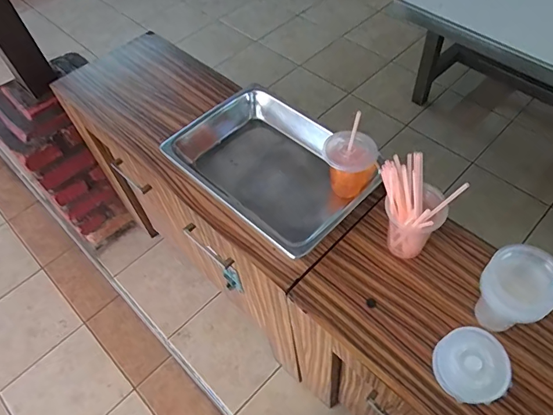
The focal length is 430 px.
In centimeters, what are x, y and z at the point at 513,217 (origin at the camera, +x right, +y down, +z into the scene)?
(79.1, 3.4, 138.5)

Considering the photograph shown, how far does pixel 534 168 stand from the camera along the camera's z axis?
1.50 m

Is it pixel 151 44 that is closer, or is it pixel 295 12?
pixel 151 44

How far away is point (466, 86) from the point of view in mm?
1762

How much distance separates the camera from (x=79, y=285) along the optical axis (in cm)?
144.2

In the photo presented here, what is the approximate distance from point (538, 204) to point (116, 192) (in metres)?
1.37

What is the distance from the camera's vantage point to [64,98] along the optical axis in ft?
3.39

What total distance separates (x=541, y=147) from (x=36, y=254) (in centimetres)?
186.7

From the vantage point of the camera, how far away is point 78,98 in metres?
1.04

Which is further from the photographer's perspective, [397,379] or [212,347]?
[212,347]

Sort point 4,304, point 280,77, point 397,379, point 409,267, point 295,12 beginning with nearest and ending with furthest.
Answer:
point 397,379 → point 409,267 → point 4,304 → point 280,77 → point 295,12

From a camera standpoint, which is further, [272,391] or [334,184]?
[272,391]

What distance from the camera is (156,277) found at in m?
1.38

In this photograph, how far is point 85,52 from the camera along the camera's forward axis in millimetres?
2008

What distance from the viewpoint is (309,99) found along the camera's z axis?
5.782 ft

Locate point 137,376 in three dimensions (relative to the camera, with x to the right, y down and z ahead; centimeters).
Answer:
(-41.4, 50.6, 129.8)

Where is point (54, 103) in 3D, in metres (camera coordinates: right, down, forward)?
(-0.559, -0.262, 1.105)

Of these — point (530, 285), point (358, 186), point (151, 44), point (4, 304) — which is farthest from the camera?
point (4, 304)

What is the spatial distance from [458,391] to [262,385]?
0.70 meters

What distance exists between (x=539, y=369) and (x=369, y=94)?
1.39 meters

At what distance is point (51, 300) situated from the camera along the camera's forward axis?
4.693 feet

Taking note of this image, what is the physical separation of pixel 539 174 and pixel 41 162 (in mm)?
1584

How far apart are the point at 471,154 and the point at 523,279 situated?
3.938 ft
